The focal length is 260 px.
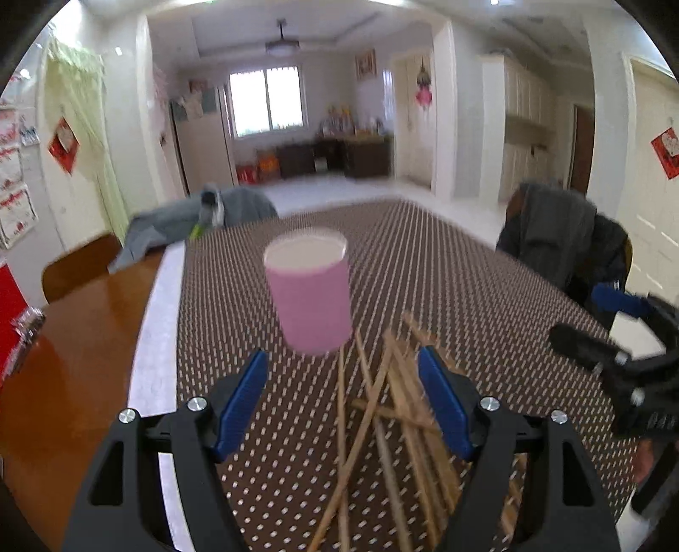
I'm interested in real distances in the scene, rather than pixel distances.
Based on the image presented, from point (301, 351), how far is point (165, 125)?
3.088 metres

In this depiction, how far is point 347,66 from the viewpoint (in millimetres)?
3728

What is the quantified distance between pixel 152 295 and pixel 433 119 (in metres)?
3.677

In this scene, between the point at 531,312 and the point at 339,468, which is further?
the point at 531,312

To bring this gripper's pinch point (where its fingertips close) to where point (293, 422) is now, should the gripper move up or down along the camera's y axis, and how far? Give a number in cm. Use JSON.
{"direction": "down", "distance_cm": 8.7}

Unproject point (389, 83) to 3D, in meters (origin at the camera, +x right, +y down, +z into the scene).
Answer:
(0.727, -3.087, 3.076)

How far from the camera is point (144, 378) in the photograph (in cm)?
23.4

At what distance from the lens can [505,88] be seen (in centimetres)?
199.4

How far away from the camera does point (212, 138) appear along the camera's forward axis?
271.1cm

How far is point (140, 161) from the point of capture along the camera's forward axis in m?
1.393

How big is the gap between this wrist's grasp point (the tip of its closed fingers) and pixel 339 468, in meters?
0.114

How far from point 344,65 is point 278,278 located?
17.902 ft

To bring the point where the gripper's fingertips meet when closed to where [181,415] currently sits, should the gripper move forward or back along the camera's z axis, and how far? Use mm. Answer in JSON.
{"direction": "back", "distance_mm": 66}

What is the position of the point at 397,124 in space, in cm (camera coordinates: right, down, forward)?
(82.8, -239.4, 330.9)

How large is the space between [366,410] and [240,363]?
0.472 ft

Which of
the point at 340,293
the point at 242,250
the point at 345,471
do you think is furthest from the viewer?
the point at 242,250

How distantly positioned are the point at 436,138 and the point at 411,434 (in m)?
3.387

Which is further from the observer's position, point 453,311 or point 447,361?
point 453,311

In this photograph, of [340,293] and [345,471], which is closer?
[345,471]

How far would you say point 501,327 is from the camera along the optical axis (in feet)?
0.910

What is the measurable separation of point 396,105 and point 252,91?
2.536 metres

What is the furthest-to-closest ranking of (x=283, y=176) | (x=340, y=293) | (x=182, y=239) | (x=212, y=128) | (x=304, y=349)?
(x=283, y=176) > (x=212, y=128) > (x=182, y=239) > (x=304, y=349) > (x=340, y=293)

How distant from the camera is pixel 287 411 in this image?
21.4cm

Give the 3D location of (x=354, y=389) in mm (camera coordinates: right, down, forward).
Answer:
(12, 98, 233)

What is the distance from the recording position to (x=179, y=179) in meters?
2.510

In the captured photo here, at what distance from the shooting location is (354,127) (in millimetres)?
4322

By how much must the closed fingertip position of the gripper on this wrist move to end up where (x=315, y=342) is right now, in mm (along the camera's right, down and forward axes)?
(-26, 24, 128)
